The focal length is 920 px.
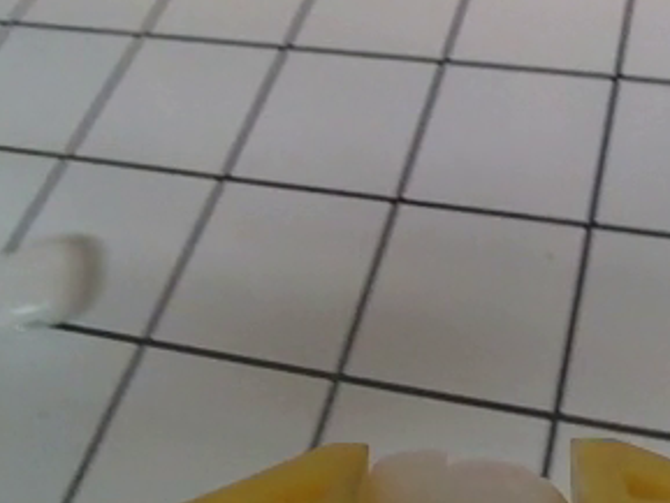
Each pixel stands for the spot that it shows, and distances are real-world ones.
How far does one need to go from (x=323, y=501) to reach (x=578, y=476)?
0.89 inches

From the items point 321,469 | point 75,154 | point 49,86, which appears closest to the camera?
point 321,469

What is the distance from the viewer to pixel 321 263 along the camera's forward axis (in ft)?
1.52

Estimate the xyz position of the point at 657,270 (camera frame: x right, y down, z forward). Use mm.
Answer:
(151, 9, 417)

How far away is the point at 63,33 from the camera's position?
0.61 m

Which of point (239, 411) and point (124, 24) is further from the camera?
point (124, 24)

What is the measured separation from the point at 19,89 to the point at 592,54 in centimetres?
34.9

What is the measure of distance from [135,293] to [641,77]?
0.29 meters

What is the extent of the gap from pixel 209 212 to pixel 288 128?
0.216 feet

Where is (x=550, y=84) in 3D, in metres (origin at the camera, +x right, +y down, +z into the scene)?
(0.120, -0.093, 0.494)

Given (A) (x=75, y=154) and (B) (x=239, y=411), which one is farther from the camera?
(A) (x=75, y=154)

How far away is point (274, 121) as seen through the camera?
0.52 m

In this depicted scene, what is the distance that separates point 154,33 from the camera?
0.59m

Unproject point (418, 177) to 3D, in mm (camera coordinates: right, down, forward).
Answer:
(44, -39, 478)

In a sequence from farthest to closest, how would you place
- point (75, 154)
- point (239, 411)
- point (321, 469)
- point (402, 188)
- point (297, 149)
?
point (75, 154)
point (297, 149)
point (402, 188)
point (239, 411)
point (321, 469)

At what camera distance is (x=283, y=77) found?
54.2cm

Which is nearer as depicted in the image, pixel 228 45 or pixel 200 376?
pixel 200 376

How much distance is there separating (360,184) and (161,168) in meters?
0.12

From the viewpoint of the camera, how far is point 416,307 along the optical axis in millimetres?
437

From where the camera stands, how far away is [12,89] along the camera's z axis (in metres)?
0.59

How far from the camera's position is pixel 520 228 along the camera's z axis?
1.466 ft

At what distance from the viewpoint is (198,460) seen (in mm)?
420

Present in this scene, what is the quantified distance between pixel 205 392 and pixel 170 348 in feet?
0.10
